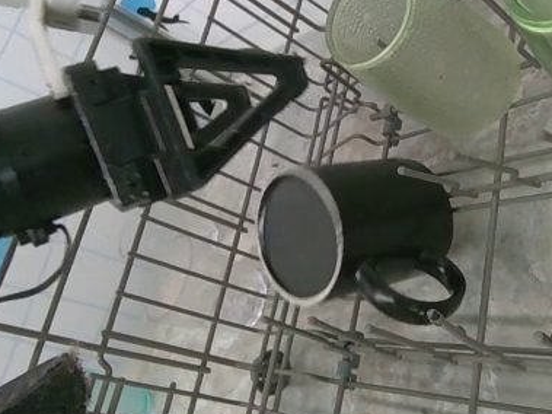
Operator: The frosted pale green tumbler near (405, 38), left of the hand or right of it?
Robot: right
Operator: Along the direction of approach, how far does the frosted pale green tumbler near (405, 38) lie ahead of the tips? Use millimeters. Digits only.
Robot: 228
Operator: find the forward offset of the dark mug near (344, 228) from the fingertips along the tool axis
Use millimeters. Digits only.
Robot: 196
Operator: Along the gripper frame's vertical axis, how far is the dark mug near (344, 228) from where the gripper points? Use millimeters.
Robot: down by 86
